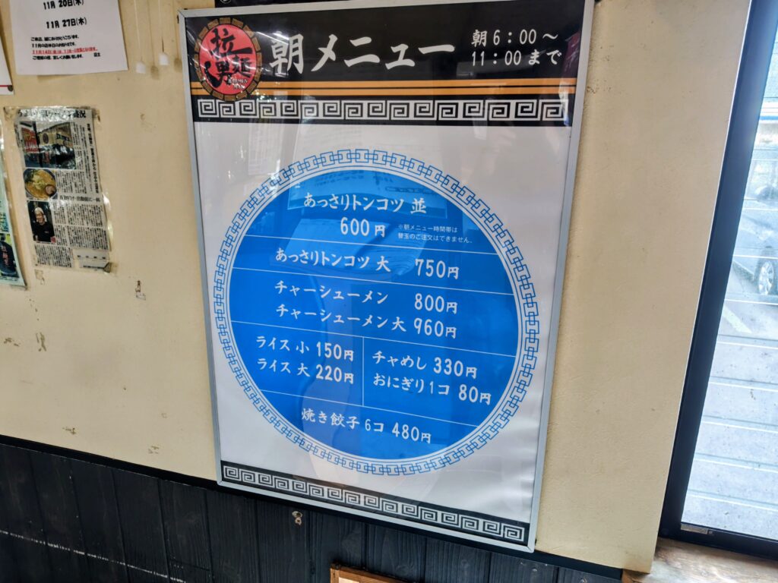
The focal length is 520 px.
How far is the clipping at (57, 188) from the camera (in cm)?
96.1
